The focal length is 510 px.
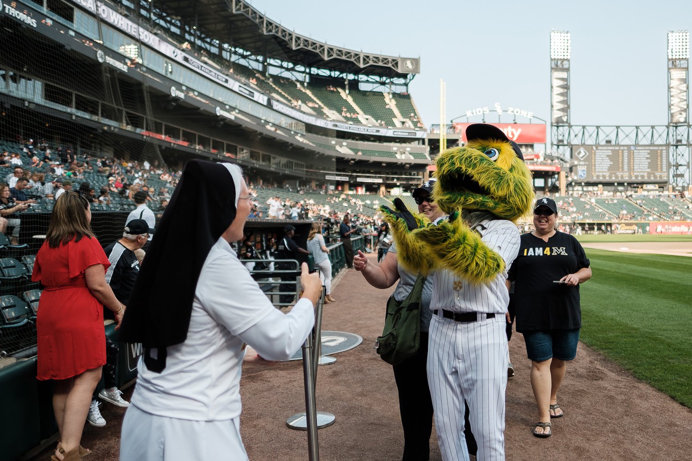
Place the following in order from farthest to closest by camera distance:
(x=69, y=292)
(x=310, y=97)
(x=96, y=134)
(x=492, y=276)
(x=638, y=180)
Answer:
(x=638, y=180), (x=310, y=97), (x=96, y=134), (x=69, y=292), (x=492, y=276)

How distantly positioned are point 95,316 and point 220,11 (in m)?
39.0

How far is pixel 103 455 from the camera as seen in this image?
382 centimetres

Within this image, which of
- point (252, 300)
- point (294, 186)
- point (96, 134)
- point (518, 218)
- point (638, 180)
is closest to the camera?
point (252, 300)

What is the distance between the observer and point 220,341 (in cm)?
174

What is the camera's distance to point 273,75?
57250mm

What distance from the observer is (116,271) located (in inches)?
192

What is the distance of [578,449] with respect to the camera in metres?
3.88

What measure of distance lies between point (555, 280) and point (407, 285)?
1.51 meters

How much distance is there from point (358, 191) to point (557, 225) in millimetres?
24085

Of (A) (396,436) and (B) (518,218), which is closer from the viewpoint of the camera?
(B) (518,218)

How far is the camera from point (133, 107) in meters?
27.0

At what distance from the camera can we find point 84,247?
11.6 ft

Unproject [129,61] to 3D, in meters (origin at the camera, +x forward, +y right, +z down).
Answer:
(24.02, -10.12, -7.92)

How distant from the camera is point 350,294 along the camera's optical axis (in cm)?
1269

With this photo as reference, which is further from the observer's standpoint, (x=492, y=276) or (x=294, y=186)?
(x=294, y=186)

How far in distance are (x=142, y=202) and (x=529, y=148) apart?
79.2 meters

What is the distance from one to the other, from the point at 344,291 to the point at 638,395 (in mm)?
8718

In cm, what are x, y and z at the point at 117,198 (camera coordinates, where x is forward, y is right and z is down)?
(1297, -578, -80)

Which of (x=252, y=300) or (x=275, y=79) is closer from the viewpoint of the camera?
(x=252, y=300)

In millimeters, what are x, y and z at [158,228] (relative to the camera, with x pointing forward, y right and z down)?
(1667, -611, -7)

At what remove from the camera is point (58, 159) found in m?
13.6

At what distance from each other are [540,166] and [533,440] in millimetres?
76295
